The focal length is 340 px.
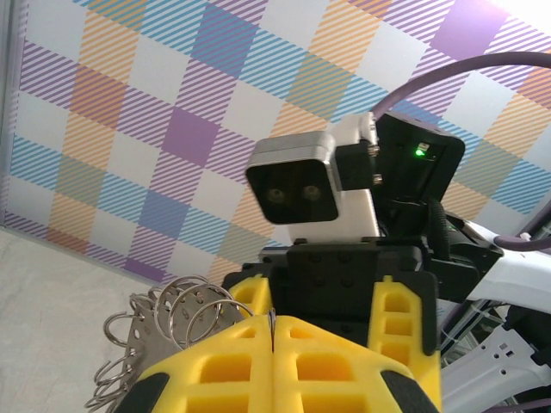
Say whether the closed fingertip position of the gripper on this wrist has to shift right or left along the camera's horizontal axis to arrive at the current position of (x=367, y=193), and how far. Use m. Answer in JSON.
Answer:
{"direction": "right", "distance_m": 0.050}

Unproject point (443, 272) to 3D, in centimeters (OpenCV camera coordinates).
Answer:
(13.0, 4.9, 25.2)

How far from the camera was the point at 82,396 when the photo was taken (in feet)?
1.49

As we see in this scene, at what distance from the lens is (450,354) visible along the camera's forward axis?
78.1cm

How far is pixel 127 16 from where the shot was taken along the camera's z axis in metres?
0.55

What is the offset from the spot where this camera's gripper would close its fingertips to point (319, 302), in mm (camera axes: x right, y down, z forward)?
(28, 19, 102)

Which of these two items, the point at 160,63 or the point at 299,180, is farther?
the point at 160,63

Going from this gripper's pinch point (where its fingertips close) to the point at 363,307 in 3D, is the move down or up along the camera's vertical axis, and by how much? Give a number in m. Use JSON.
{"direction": "down", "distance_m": 0.020}

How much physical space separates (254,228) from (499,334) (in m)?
0.44

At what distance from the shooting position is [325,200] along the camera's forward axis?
0.546 ft

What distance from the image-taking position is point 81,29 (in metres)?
0.56

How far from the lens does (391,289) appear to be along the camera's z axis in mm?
146

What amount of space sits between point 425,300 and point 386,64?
523mm

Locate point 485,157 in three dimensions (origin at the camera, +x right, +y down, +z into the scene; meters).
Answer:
(0.399, -0.094, 0.623)

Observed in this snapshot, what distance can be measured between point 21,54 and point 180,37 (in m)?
0.28

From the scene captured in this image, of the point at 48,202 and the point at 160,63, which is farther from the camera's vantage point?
the point at 48,202

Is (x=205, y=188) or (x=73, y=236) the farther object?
(x=73, y=236)

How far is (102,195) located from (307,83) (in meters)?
0.46

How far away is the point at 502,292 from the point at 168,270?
0.63m

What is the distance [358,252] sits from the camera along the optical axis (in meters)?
0.17

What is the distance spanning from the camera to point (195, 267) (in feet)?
2.44

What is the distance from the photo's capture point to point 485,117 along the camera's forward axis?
592mm

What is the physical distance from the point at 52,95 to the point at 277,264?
2.011 ft

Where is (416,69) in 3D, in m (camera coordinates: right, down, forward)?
(0.244, -0.232, 0.562)

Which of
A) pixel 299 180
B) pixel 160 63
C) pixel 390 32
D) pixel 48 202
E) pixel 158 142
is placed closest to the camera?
pixel 299 180

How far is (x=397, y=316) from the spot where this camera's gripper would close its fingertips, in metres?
0.07

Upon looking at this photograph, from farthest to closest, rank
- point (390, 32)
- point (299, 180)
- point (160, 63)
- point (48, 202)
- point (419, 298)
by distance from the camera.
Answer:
point (48, 202) → point (160, 63) → point (390, 32) → point (299, 180) → point (419, 298)
